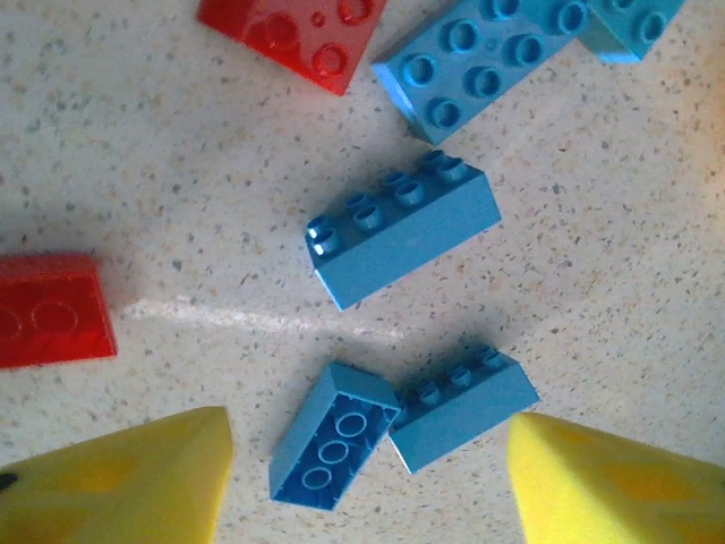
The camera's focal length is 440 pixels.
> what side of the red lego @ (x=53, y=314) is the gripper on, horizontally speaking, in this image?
right
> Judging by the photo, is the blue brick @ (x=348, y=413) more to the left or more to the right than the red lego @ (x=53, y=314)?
right
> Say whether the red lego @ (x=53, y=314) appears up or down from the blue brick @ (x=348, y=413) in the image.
up
